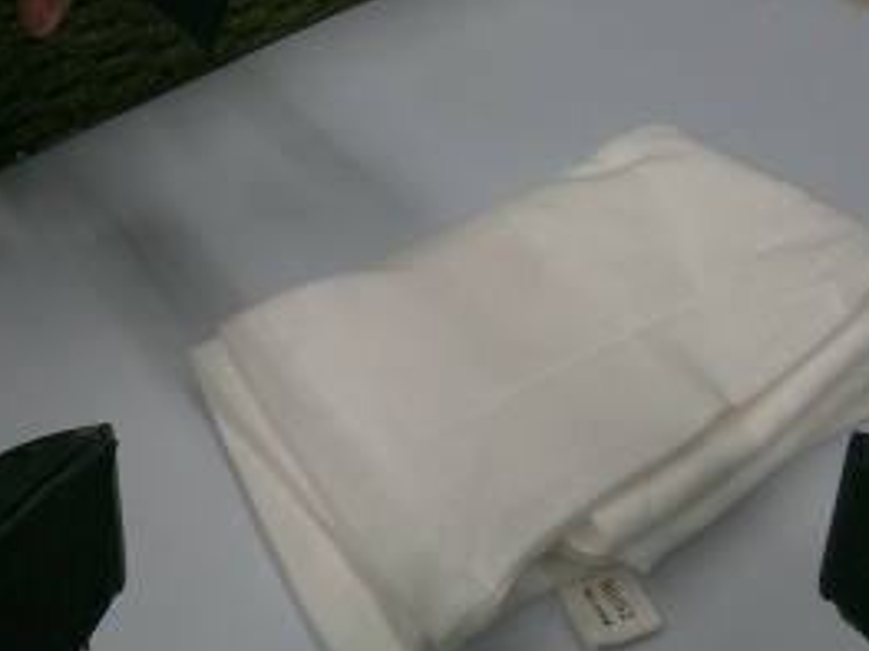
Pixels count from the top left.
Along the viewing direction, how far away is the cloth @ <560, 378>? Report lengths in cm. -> About 21.4 centimetres from the camera.
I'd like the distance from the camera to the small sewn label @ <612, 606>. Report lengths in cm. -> 19.5 centimetres or so.
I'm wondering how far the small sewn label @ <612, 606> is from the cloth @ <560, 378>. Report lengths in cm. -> ~6.6 centimetres
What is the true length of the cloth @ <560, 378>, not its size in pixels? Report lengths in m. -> I'd put the cloth @ <560, 378> at 0.204 metres.
